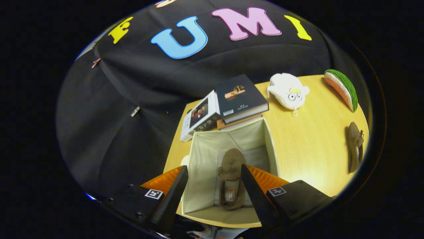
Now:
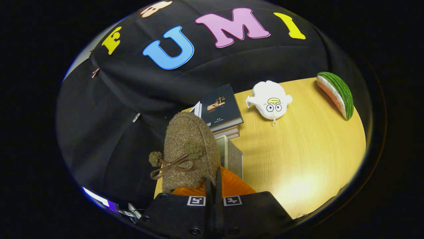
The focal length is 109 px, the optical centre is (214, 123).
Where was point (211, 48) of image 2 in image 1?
[224, 40]
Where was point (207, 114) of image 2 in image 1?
[226, 101]
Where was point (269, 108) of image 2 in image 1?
[291, 97]
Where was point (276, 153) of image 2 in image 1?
[300, 142]
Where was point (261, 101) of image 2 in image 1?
[282, 91]
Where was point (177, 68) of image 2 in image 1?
[187, 58]
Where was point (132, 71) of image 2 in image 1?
[136, 60]
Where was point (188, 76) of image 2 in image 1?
[198, 67]
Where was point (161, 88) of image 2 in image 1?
[166, 79]
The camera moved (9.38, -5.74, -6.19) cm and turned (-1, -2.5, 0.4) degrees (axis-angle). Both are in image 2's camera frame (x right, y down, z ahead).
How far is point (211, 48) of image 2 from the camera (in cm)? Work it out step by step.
Same point in image 1: (224, 40)
Lens distortion: too large to triangulate
Depth ~ 48.2 cm
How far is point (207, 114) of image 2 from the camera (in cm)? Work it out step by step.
Same point in image 1: (226, 101)
Lens distortion: small
Without the rotation = (226, 101) rotated by (1, 2.5, -0.4) degrees = (231, 99)
Disparity in x = 231 - 207 = 24 px
Pixels from centre = 231 - 214 = 17 px
Depth = (focal length * move right - pixels from centre * move ahead) / disparity = (109 * 9.38 - 17 * (-6.19)) / 24 = (1022.42 - (-105.23)) / 24 = 1127.65 / 24 = 47.0 cm
